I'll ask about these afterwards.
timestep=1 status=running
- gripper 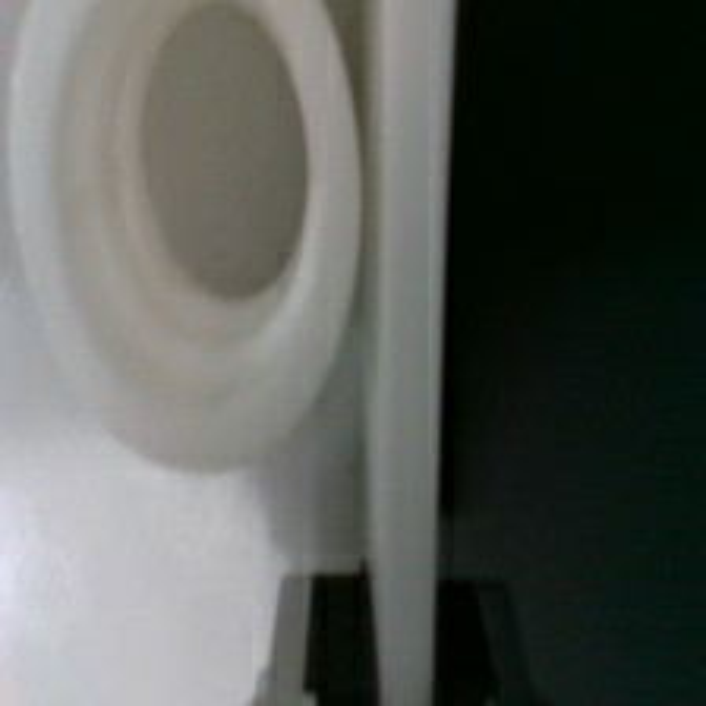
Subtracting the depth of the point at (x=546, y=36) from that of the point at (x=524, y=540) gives two centimetres.
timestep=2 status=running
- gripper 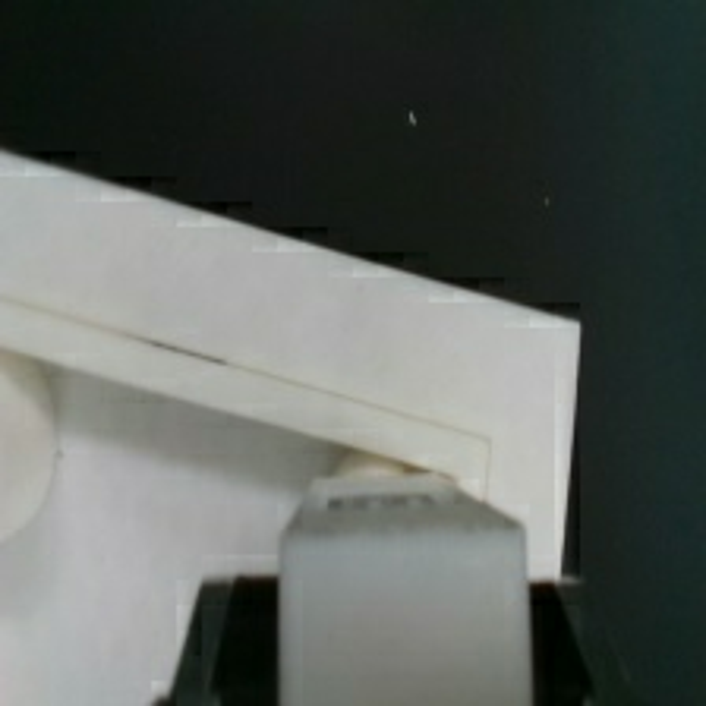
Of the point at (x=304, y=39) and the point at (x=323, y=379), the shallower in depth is the point at (x=323, y=379).
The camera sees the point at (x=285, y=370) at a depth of thirteen centimetres.
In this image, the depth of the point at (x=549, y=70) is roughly fifteen centimetres.
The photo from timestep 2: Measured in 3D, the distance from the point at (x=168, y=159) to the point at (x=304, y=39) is five centimetres.
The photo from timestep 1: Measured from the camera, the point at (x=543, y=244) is ten centimetres away.
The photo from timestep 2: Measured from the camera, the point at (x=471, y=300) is thirteen centimetres away.
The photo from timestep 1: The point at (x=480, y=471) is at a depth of eleven centimetres.
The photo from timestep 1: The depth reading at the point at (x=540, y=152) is ten centimetres.
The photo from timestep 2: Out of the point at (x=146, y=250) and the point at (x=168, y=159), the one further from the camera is the point at (x=168, y=159).
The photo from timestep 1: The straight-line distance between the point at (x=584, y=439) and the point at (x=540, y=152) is four centimetres.
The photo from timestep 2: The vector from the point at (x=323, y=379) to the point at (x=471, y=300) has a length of four centimetres.
